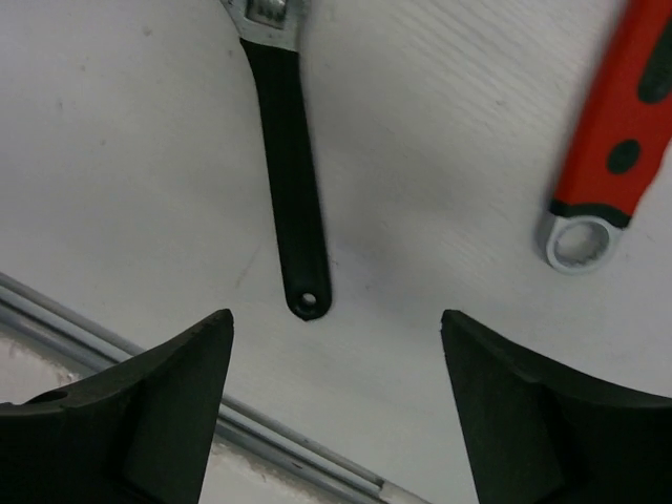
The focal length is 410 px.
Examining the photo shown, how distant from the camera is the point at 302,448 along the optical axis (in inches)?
10.59

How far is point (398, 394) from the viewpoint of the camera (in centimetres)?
24.0

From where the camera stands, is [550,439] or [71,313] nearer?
[550,439]

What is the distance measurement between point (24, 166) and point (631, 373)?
33.0cm

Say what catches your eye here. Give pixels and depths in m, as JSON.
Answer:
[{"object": "black-handled adjustable wrench", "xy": [286, 179], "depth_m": 0.184}, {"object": "red-handled adjustable wrench", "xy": [620, 117], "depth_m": 0.154}]

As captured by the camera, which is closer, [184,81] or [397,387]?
[184,81]

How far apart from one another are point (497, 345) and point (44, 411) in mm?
94

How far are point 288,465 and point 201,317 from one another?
0.408 ft

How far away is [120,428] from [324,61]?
0.150 metres

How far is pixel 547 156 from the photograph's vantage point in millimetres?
176

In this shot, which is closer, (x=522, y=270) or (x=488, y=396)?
(x=488, y=396)

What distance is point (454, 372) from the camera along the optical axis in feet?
0.432

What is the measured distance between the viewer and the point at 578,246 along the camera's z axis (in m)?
0.186

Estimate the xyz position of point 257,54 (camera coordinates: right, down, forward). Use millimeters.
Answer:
(-34, -81, 165)

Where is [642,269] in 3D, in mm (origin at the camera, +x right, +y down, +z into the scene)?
(142, 7, 192)

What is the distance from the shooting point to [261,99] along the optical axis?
6.79 inches

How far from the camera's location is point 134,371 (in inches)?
3.56

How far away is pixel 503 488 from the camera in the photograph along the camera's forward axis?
0.093 metres
